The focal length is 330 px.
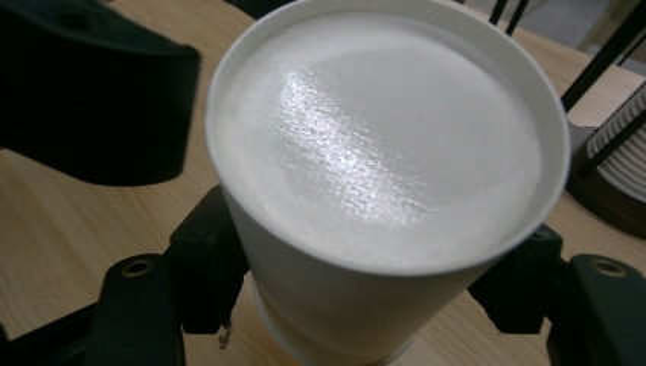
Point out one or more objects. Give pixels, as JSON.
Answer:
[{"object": "cup", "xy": [381, 176]}]

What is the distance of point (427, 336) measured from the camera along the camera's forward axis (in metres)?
0.166

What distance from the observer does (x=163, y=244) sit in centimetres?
18.5

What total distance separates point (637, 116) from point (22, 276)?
35.6 centimetres

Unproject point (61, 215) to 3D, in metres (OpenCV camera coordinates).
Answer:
(-0.151, 0.019, 0.190)

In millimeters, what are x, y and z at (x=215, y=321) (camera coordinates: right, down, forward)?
(-22, 28, 67)

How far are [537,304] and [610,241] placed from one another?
206mm

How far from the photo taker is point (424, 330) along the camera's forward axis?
16.8 centimetres

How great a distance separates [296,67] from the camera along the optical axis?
0.179 feet

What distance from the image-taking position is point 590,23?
2197mm

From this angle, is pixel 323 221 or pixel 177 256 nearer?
pixel 323 221

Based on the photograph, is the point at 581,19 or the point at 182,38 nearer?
the point at 182,38

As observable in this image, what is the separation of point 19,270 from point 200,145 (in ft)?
0.392

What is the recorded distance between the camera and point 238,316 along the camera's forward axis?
0.164 metres

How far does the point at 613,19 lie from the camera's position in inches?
45.15

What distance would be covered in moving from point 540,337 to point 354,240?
18.4cm

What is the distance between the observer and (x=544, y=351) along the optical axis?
167mm

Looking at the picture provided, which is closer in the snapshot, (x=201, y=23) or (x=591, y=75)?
(x=591, y=75)
